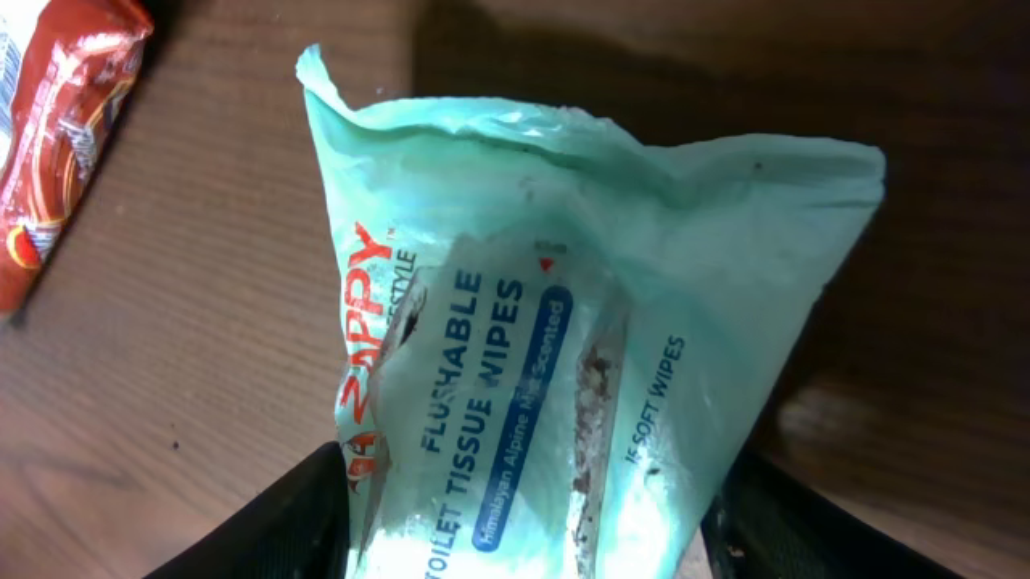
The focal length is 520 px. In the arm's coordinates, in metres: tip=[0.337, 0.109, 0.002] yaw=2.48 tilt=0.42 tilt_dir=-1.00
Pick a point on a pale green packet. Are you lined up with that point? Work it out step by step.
Pale green packet: pixel (720, 222)
Where the gripper would land: (509, 479)
Error right in the picture ≈ 0.030 m
Error up in the picture ≈ 0.048 m
Picture right, in the arm's axes = (cos(yaw), sin(yaw)) = (cos(2.48), sin(2.48)) = (-0.789, 0.614)
Picture up, in the arm's axes = (-sin(yaw), cos(yaw)) = (-0.614, -0.789)
Move = error right * picture right + error up * picture up = 0.030 * (-0.789, 0.614) + 0.048 * (-0.614, -0.789) = (-0.053, -0.019) m
Goal = tip + move = (0.337, 0.109) + (-0.053, -0.019) = (0.284, 0.090) m
Distance to move = sqrt((-0.053)^2 + (-0.019)^2) = 0.056 m
Lined up (within 0.02 m)? 0.056 >= 0.02, so no
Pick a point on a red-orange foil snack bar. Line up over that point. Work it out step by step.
Red-orange foil snack bar: pixel (70, 39)
Where the gripper would land: (509, 479)
Error right in the picture ≈ -0.099 m
Error up in the picture ≈ 0.079 m
Picture right, in the arm's axes = (cos(yaw), sin(yaw)) = (cos(2.48), sin(2.48)) = (-0.789, 0.614)
Picture up, in the arm's axes = (-sin(yaw), cos(yaw)) = (-0.614, -0.789)
Move = error right * picture right + error up * picture up = -0.099 * (-0.789, 0.614) + 0.079 * (-0.614, -0.789) = (0.030, -0.123) m
Goal = tip + move = (0.337, 0.109) + (0.030, -0.123) = (0.367, -0.014) m
Distance to move = sqrt(0.030^2 + (-0.123)^2) = 0.127 m
Lined up before moving (within 0.02 m)? 0.127 >= 0.02, so no
